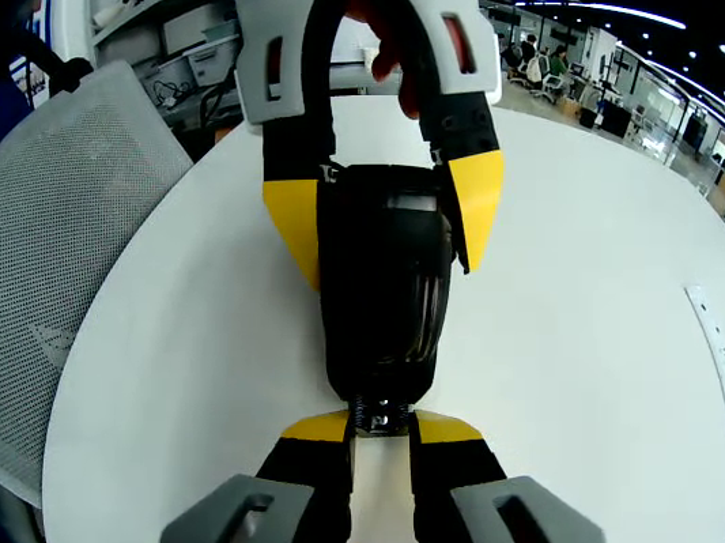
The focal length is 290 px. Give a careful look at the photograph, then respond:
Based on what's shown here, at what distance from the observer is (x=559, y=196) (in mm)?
244

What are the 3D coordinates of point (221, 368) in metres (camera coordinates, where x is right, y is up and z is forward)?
(-0.079, -0.053, 0.140)

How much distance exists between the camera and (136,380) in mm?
130

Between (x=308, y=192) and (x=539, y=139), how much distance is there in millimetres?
421

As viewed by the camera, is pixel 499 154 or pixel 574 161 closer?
pixel 499 154

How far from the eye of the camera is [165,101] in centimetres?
100.4

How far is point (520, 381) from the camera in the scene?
0.423 feet

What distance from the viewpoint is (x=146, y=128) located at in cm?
24.9

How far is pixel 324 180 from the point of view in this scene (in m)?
0.104

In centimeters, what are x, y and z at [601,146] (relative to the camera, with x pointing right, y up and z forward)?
(46.6, 25.1, 38.2)

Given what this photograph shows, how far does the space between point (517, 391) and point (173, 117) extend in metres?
1.416

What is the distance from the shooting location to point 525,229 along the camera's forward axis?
0.683 ft

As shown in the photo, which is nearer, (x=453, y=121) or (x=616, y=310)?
(x=453, y=121)

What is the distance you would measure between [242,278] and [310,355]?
76 mm

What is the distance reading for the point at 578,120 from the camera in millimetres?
2879

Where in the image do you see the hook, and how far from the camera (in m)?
(382, 417), 0.104 m

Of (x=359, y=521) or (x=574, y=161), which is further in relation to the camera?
(x=574, y=161)

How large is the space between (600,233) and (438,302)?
0.238 meters

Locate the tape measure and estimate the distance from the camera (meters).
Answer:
(382, 270), 0.092 meters
